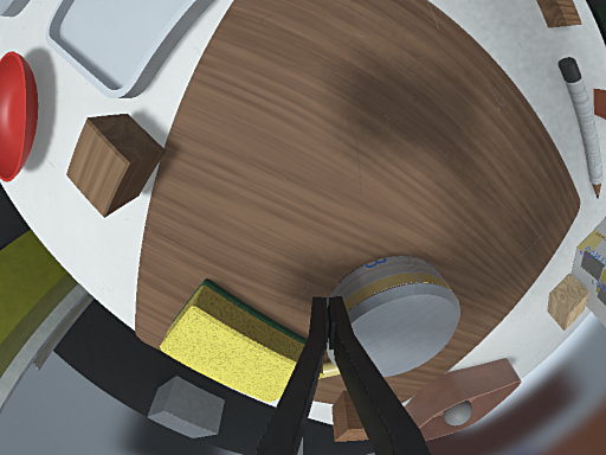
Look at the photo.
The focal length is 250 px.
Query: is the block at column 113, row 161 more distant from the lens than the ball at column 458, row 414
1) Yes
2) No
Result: 2)
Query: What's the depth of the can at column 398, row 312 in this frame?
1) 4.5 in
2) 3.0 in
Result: 1)
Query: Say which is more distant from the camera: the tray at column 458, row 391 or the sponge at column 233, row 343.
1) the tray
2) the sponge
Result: 1)
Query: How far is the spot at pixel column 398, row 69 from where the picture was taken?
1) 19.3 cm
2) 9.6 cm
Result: 2)
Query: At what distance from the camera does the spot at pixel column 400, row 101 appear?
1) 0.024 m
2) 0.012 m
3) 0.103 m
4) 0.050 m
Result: 3)
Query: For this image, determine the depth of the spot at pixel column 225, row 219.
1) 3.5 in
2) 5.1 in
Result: 2)
